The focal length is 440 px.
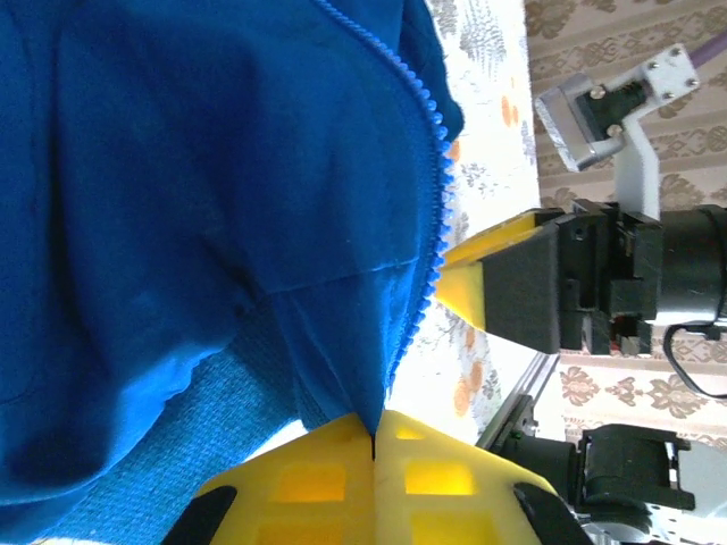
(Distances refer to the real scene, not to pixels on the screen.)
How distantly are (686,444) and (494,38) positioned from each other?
0.432 metres

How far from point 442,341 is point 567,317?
145 mm

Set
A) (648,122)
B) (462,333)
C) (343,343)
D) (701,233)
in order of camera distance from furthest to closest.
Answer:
(648,122)
(462,333)
(701,233)
(343,343)

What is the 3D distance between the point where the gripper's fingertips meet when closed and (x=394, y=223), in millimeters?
51

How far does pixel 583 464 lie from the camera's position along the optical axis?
0.391m

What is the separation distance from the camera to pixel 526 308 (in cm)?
20.2

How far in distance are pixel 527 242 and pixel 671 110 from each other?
0.532 metres

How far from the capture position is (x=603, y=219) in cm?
19.2

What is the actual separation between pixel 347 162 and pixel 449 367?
0.263 meters

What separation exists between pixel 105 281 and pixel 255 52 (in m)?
0.066

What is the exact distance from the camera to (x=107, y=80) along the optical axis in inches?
4.17

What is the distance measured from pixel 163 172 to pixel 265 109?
3.0cm

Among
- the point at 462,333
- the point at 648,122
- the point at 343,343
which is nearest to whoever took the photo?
the point at 343,343

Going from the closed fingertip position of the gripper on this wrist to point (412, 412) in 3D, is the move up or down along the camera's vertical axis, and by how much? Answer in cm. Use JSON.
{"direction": "down", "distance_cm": 5.9}

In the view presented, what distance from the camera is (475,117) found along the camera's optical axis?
0.414m

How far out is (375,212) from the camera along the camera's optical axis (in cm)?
11.2

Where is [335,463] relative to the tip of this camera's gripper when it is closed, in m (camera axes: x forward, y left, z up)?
(-0.022, 0.007, 0.003)

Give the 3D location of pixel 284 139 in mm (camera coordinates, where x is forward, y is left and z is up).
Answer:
(111, 21, 34)

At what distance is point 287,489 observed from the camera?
0.071 m

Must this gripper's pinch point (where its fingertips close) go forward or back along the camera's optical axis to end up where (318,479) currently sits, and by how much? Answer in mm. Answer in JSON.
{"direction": "back", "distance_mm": 21}

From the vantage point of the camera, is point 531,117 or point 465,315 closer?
point 465,315

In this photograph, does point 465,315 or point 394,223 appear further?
point 465,315

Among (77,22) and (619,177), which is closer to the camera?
(77,22)

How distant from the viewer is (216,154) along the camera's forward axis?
0.116 m

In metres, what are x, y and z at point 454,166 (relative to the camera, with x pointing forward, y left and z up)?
(0.370, -0.073, 0.089)

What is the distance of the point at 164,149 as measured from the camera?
0.366 feet

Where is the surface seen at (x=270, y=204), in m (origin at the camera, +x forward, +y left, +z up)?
(0.114, 0.025, 0.018)
